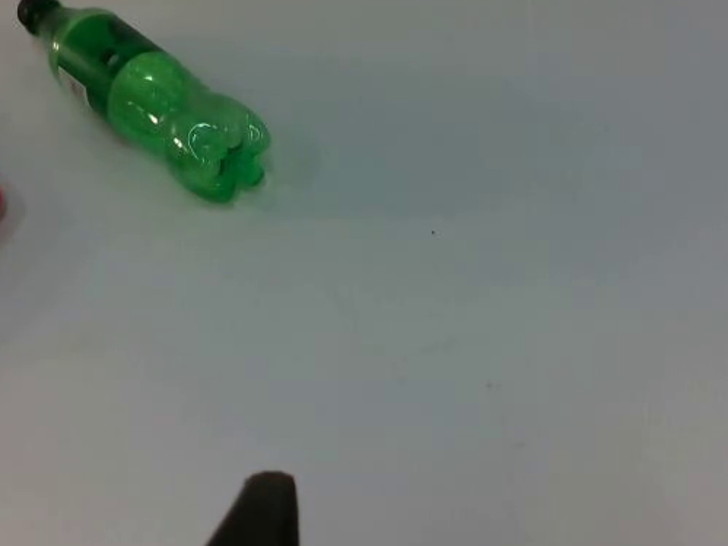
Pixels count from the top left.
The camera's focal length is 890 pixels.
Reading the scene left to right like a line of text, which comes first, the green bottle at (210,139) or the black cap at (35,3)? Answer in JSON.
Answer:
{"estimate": "the black cap"}
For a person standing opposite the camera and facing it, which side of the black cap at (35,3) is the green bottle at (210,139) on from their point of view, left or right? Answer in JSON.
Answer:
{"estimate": "left"}
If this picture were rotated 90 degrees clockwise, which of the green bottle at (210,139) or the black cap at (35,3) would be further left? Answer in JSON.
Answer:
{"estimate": "the green bottle"}
